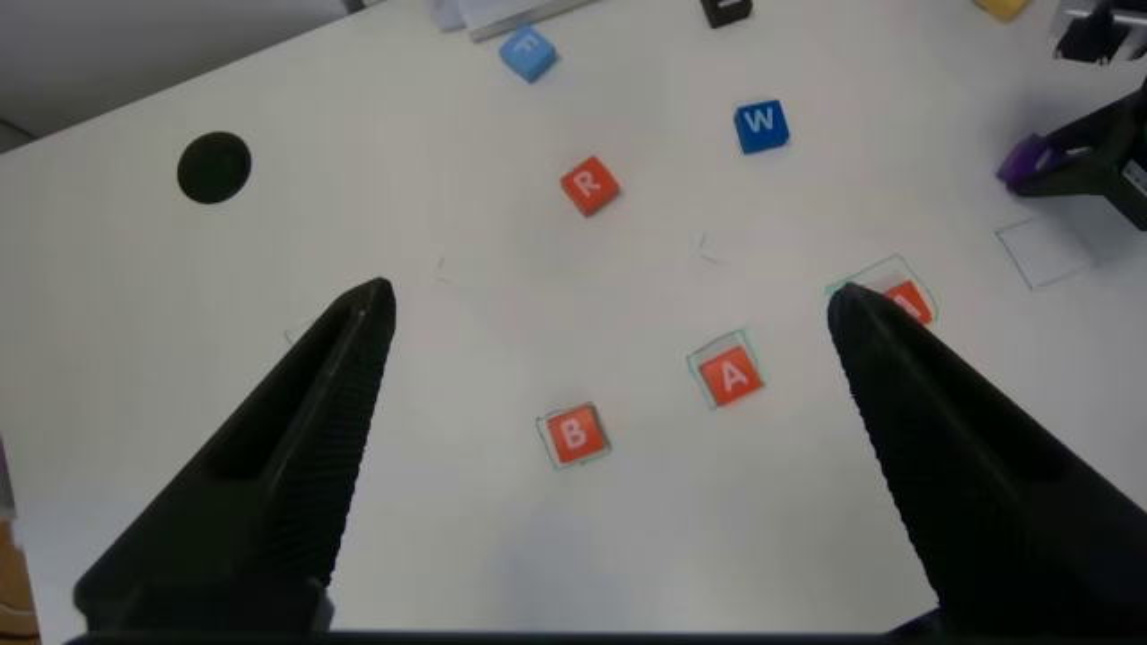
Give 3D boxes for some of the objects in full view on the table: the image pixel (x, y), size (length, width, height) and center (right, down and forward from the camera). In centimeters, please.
1. blue letter block: [762, 126]; [3.3, 3.1, 1.6]; [13.1, -13.6, 41.0] cm
2. blue letter block: [526, 51]; [3.3, 3.1, 1.8]; [-3.3, -19.6, 42.8] cm

